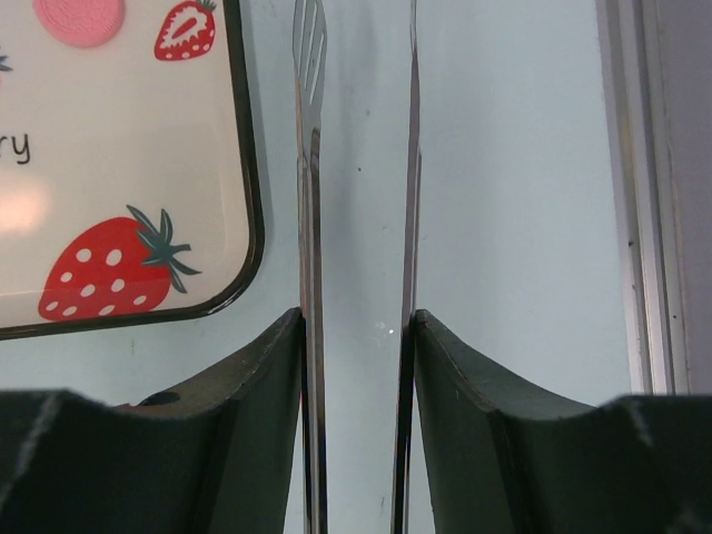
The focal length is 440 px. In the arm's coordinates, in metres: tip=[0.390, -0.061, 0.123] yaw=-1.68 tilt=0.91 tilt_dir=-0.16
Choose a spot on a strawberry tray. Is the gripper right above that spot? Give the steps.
Strawberry tray: pixel (131, 216)
Spot straight below the gripper: (347, 301)
Error right in the picture: about -0.121 m
Error up in the picture: about 0.049 m
Picture right, in the arm's axes = (cos(yaw), sin(yaw)) = (cos(-1.68), sin(-1.68)) = (-0.109, -0.994)
Picture up, in the arm's axes = (-sin(yaw), cos(yaw)) = (0.994, -0.109)
Move = error right * picture right + error up * picture up = -0.121 * (-0.109, -0.994) + 0.049 * (0.994, -0.109) = (0.062, 0.115) m
Goal = tip + move = (0.390, -0.061) + (0.062, 0.115) = (0.452, 0.054) m
Length of the move = sqrt(0.062^2 + 0.115^2) = 0.131 m
Lined up (within 0.02 m)? 0.131 >= 0.02, so no
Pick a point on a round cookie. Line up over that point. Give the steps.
Round cookie: pixel (80, 22)
Spot straight below the gripper: (347, 301)
Error right in the picture: about -0.145 m
Error up in the picture: about 0.154 m
Picture right, in the arm's axes = (cos(yaw), sin(yaw)) = (cos(-1.68), sin(-1.68)) = (-0.109, -0.994)
Picture up, in the arm's axes = (-sin(yaw), cos(yaw)) = (0.994, -0.109)
Move = error right * picture right + error up * picture up = -0.145 * (-0.109, -0.994) + 0.154 * (0.994, -0.109) = (0.169, 0.127) m
Goal = tip + move = (0.390, -0.061) + (0.169, 0.127) = (0.559, 0.066) m
Length of the move = sqrt(0.169^2 + 0.127^2) = 0.211 m
Already lined up (within 0.02 m)? 0.211 >= 0.02, so no
